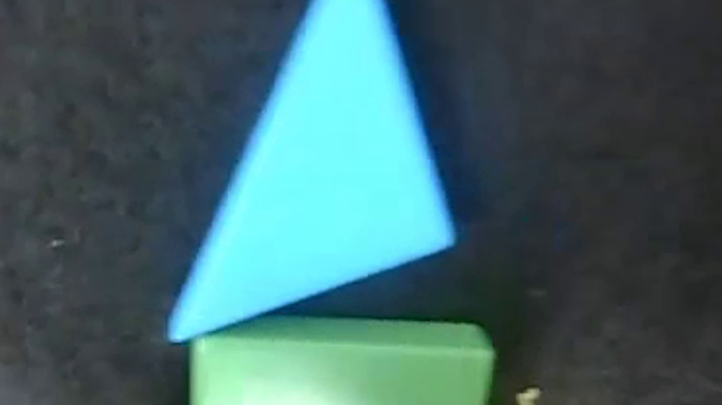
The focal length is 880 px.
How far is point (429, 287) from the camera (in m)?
0.108
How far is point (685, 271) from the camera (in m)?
0.105
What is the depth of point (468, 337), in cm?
10.9
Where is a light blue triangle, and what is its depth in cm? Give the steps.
Pixel: (333, 199)
Opposite edges: (254, 132), (450, 218)
Span in the image = sqrt((450 - 254)**2 + (218 - 132)**2) = 214 px
True span ~ 2.4 cm
Distance = focal length * true span / span in the image = 880 * 2.4 / 214 = 9.9 cm
